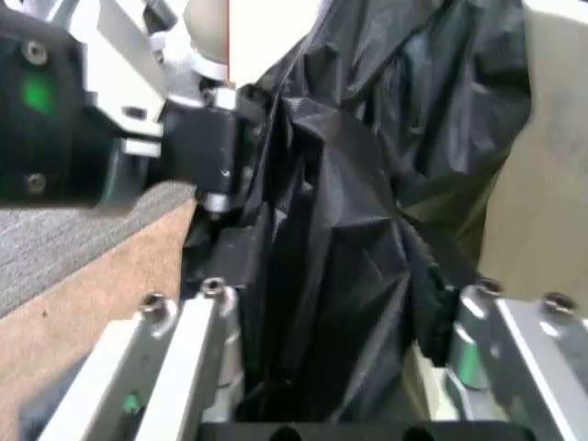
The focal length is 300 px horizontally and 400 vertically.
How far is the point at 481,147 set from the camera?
0.143 metres

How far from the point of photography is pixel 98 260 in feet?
1.918

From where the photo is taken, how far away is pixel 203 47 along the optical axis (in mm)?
1030

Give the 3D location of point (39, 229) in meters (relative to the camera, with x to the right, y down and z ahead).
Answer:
(-0.519, 0.012, 0.614)

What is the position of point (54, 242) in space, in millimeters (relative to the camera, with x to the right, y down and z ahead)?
(-478, 32, 600)

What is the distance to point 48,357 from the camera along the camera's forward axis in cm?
45.7

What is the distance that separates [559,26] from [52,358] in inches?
25.34

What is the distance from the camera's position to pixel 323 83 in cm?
14.1

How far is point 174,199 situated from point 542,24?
712 mm

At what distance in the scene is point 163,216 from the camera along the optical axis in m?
0.691

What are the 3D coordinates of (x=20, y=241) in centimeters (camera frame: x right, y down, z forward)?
(-53.5, 3.0, 58.8)

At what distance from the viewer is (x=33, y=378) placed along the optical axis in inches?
17.17

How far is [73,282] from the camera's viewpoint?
1.786 feet

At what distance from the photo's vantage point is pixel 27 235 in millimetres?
598
